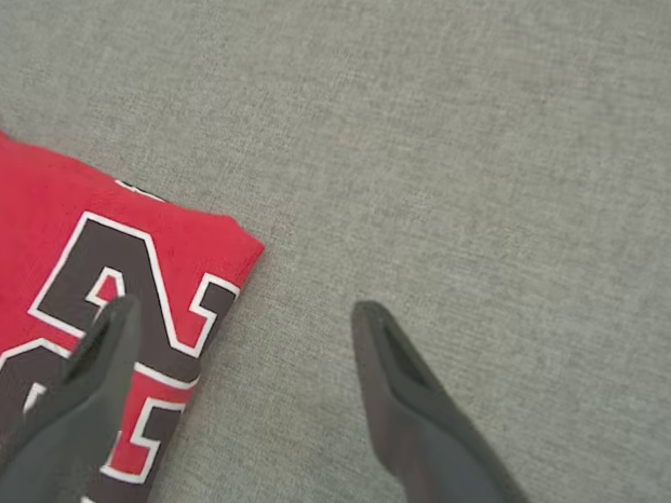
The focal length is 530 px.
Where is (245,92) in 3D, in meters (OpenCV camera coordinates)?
(-0.037, -0.066, 0.221)

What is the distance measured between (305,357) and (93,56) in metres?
0.17

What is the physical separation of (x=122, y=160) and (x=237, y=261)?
0.258 feet

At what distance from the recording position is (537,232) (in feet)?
0.64

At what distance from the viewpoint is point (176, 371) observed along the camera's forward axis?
6.91 inches

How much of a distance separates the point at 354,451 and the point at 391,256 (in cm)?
6.9

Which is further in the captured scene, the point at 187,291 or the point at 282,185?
the point at 282,185

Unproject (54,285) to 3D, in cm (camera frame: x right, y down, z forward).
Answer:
(-10.6, 1.3, 18.6)

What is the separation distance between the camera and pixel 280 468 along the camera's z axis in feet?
0.61

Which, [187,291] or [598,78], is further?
[598,78]

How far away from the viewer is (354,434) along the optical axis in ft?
0.61

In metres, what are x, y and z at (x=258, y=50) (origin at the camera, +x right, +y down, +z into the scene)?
(-0.032, -0.085, 0.225)

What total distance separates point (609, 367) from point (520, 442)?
0.117ft

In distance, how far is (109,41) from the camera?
0.779 ft

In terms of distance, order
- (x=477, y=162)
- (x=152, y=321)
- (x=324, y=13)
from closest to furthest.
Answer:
(x=152, y=321)
(x=477, y=162)
(x=324, y=13)

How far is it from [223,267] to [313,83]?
85 mm

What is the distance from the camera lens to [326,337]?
0.19 metres

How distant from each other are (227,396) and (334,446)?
0.04m

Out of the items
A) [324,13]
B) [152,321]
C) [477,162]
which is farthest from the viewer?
[324,13]

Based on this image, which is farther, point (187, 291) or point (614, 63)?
point (614, 63)

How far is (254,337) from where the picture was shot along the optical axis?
0.647 ft

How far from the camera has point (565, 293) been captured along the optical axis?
0.19 m

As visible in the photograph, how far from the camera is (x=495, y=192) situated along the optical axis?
19.8 centimetres
